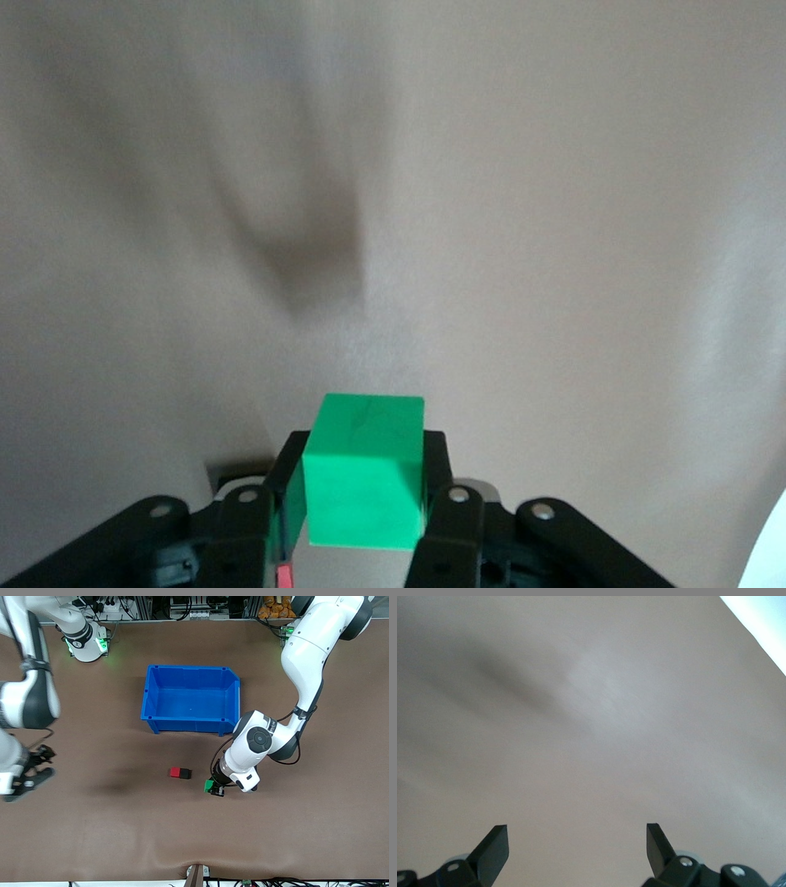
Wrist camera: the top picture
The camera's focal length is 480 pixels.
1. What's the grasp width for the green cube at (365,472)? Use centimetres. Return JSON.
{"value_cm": 3.2}
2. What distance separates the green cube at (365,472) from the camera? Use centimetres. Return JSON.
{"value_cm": 12.8}
